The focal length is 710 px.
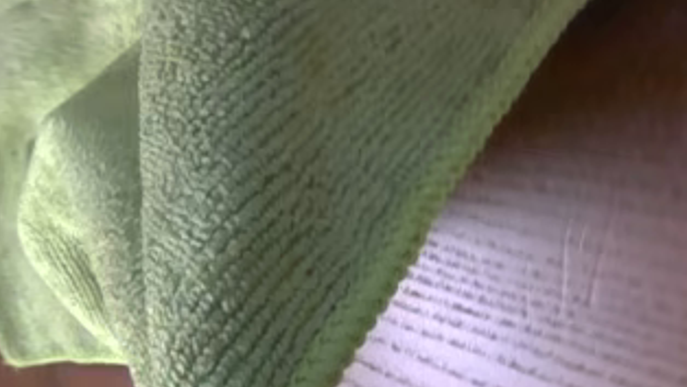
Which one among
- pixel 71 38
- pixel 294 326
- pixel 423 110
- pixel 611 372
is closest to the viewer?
pixel 294 326

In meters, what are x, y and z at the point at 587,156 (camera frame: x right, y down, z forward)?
(0.052, -0.008, 0.168)

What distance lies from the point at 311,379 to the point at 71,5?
0.175m

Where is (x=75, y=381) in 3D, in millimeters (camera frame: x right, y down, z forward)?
(-112, 79, 279)

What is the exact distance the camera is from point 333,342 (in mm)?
86

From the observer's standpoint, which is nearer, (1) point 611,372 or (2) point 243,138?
(2) point 243,138

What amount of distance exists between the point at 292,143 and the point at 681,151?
0.317 ft

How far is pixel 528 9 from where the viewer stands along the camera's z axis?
0.402 feet

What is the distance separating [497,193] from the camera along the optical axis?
0.586 ft

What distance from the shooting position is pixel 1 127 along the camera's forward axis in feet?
0.743

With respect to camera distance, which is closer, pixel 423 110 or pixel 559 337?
pixel 423 110

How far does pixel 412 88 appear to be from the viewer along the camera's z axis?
111mm

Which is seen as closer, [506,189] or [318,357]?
[318,357]

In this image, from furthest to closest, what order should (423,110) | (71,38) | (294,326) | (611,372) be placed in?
(71,38), (611,372), (423,110), (294,326)

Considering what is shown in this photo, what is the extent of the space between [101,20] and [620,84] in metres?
0.139

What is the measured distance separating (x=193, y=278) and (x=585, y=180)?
11.0cm

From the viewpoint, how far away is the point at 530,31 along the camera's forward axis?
0.121m

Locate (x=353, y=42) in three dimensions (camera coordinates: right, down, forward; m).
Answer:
(0.001, -0.023, 0.112)

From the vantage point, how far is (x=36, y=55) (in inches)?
8.53

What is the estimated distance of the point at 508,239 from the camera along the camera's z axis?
0.591 ft

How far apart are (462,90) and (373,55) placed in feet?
0.048

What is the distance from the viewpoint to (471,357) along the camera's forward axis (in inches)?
7.54
